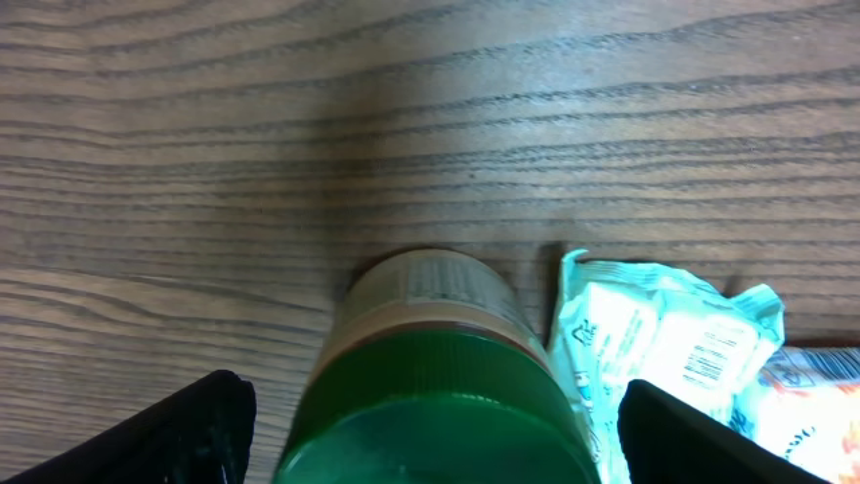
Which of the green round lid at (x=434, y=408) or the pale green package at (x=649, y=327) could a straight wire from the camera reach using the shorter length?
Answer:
the green round lid
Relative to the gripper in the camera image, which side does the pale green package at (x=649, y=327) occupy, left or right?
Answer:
right
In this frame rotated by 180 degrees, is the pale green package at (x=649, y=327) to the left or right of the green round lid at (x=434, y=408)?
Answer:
left
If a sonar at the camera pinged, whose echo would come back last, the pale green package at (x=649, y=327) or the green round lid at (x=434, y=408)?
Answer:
the pale green package
